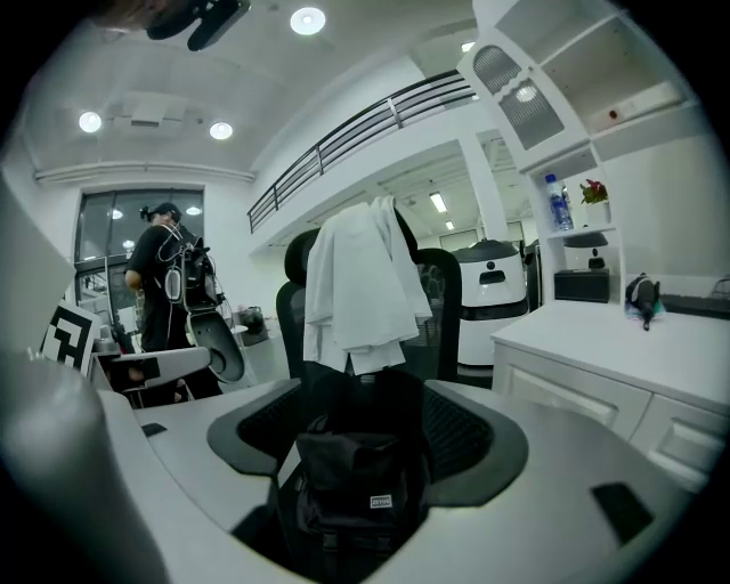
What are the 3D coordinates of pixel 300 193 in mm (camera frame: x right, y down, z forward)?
(-1123, -1960, 2809)

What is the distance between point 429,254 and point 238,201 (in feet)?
18.454

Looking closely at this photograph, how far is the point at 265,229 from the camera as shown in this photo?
3620 mm

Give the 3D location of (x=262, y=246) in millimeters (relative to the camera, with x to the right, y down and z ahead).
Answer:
(-2534, -1336, 3996)

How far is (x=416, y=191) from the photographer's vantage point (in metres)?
2.995

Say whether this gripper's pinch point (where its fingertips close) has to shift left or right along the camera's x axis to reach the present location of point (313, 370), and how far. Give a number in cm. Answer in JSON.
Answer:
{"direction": "left", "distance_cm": 12.7}

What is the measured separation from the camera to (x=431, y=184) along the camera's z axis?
275.8cm

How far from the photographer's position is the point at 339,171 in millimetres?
2302

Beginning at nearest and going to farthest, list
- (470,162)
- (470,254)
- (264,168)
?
1. (470,254)
2. (470,162)
3. (264,168)

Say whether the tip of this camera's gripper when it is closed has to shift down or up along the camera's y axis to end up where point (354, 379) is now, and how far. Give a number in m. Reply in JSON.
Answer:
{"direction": "down", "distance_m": 0.156}

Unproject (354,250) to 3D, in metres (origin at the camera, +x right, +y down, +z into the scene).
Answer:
(-0.015, -0.103, 0.358)

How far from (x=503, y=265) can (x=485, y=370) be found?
748 mm

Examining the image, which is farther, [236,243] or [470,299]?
[236,243]

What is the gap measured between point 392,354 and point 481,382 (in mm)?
1094

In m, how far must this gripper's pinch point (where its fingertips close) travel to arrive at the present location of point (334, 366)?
0.341

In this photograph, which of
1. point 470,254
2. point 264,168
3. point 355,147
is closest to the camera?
point 470,254

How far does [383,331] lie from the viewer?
332 mm

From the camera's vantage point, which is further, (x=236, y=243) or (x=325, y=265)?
(x=236, y=243)

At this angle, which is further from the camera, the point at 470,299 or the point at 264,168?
the point at 264,168

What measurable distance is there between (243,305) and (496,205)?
521.5 centimetres

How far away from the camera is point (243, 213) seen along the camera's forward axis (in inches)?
156.60

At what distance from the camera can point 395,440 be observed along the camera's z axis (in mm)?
307

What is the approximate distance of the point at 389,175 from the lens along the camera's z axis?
2.182m

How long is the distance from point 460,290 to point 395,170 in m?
2.469

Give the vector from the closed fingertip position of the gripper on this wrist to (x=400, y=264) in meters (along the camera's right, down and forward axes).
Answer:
(0.087, -0.122, 0.228)

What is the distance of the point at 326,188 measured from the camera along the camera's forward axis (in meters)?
2.494

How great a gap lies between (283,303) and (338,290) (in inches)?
9.64
